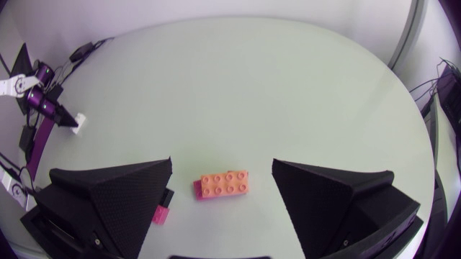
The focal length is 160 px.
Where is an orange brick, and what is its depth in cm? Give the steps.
Position in the image: (226, 183)
Edge pixels: (223, 172), (226, 195)
Span in the image = √((226 - 223)² + (195 - 172)²) = 23 px
True span ≈ 3.0 cm
Depth = focal length · true span / span in the image = 160 · 3.0 / 23 = 20.9 cm
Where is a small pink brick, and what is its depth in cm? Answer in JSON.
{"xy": [162, 211], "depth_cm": 21.0}
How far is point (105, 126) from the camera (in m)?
0.347
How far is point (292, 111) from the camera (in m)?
0.304
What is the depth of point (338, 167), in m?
0.228
